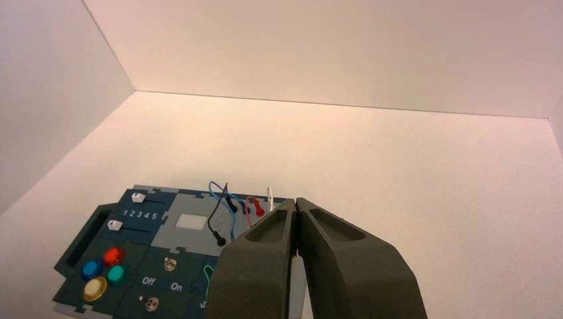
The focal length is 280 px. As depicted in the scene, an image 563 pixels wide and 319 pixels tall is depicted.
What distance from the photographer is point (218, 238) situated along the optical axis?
42.2cm

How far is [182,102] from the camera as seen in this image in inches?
34.42

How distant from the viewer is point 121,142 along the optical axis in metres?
0.786

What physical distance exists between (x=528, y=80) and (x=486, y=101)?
2.98 inches

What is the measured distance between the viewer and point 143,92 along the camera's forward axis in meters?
0.964

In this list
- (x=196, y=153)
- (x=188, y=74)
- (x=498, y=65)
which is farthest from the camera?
(x=188, y=74)

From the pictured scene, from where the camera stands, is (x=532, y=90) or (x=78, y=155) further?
(x=78, y=155)

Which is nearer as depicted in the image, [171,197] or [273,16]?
[171,197]

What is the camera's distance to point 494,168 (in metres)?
0.531

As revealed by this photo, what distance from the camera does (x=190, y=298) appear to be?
0.372 meters

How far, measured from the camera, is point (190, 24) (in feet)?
2.320

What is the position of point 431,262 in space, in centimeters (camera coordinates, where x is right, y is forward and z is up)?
(23.3, 43.2, -16.2)

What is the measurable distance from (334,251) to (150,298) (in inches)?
15.32

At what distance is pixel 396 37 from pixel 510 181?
13.58 inches

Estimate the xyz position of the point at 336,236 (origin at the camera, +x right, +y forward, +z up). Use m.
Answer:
(0.019, 0.093, -0.026)

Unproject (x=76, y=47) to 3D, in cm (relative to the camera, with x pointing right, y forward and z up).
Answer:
(-56.2, 77.3, 30.5)

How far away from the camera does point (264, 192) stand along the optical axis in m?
0.579

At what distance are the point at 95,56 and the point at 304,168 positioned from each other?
0.715 m

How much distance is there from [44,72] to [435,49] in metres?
0.921

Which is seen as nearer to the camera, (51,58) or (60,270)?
(60,270)

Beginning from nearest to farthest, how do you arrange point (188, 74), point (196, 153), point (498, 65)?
point (498, 65) < point (196, 153) < point (188, 74)

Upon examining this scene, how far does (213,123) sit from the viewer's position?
0.772 metres

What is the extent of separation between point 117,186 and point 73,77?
14.36 inches
